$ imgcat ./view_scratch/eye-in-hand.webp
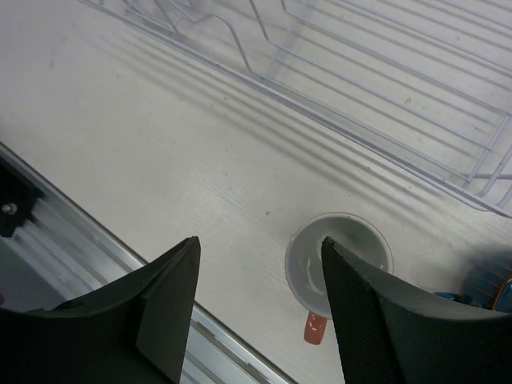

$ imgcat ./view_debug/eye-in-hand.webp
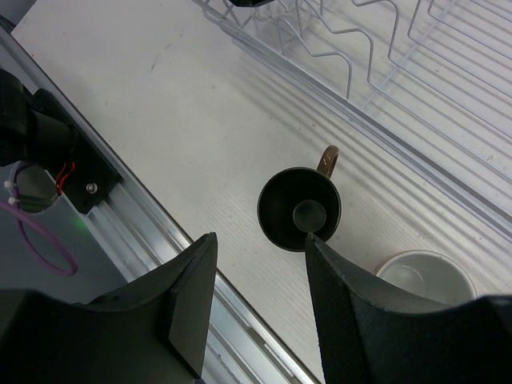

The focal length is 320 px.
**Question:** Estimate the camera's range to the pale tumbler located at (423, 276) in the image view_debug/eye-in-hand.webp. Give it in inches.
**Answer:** 10.0

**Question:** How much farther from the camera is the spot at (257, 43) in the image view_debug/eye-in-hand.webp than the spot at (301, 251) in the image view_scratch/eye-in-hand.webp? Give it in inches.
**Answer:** 6.2

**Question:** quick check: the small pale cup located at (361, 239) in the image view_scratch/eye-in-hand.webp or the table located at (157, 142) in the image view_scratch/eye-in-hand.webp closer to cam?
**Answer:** small pale cup

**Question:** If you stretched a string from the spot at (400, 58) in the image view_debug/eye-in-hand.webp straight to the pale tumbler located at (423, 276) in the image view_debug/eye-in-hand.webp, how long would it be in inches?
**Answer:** 8.8

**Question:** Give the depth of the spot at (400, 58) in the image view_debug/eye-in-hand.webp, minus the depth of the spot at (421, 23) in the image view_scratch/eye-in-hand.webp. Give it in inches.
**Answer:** 1.9

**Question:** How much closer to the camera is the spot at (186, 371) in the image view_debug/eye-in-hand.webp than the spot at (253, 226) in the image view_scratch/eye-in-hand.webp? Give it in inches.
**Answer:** 8.6

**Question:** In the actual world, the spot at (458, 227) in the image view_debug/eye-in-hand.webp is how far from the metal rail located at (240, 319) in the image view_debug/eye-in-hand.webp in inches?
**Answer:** 9.1

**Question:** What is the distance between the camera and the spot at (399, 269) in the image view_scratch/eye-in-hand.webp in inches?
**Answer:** 10.7

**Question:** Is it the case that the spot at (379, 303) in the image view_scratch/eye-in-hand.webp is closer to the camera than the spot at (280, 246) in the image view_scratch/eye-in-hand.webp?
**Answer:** Yep.

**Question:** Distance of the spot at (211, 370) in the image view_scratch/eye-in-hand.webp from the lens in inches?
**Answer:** 12.0

